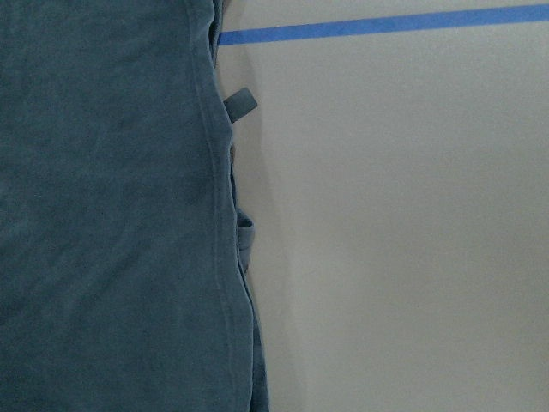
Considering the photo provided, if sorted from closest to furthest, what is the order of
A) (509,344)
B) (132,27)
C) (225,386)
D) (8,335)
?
1. (509,344)
2. (225,386)
3. (132,27)
4. (8,335)

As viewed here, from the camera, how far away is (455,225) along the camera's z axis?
243mm

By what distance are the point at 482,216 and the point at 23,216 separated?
0.338 m

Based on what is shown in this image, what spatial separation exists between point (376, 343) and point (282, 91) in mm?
178

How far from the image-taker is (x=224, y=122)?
0.894 ft

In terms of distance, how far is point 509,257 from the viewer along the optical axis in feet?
0.771

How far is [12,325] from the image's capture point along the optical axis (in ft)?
1.057

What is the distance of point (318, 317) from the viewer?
0.264 m

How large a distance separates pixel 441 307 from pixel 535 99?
136 millimetres

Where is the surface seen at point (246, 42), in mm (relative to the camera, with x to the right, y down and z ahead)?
(-20, -115, 281)

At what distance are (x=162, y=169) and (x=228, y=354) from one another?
139 mm

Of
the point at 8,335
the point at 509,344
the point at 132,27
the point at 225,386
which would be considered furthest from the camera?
the point at 8,335

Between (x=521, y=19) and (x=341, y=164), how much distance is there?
136mm

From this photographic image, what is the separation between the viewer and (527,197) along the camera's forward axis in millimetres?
233

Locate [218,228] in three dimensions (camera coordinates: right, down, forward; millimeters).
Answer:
(-39, 17, 273)

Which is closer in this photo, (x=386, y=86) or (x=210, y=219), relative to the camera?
(x=386, y=86)

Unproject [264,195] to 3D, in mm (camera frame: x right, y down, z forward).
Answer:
(-8, -7, 275)

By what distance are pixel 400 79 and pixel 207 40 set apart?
0.433ft

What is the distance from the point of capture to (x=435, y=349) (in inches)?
9.63

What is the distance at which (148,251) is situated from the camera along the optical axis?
0.952 ft

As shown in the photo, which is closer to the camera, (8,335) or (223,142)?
(223,142)

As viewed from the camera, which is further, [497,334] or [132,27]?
[132,27]

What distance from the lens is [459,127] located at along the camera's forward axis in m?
0.244
